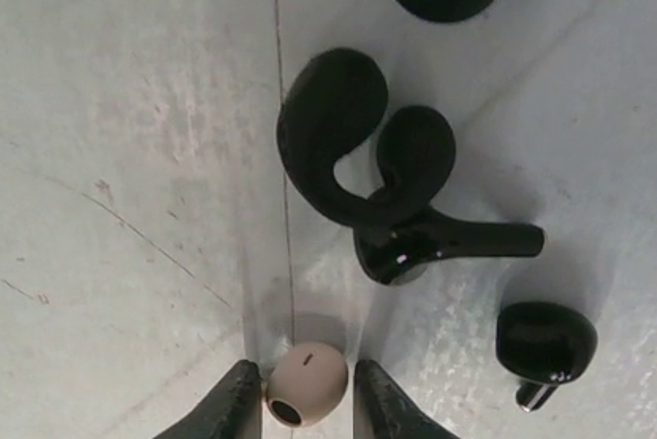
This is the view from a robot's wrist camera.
(1) How wide is the pale earbud near x=309, y=379, so I know how far to open the claw?
Solution: About 1.5 cm.
(2) Please report the distance between the lens and the pale earbud near x=309, y=379.
Solution: About 14.0 cm.
(3) width of the half-seated earbud near x=546, y=333?
Solution: About 1.7 cm.
